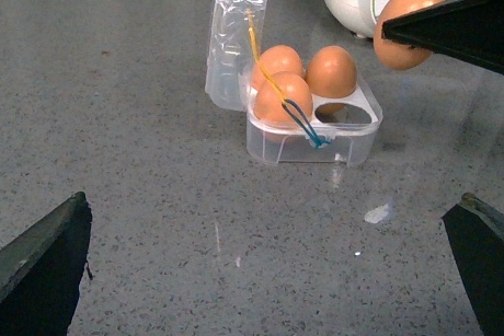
I need to move sideways to line up with the egg located at (405,26), and the move is 9.6 centimeters right.
The distance from the camera to the egg located at (405,26) is 25.7 centimeters.
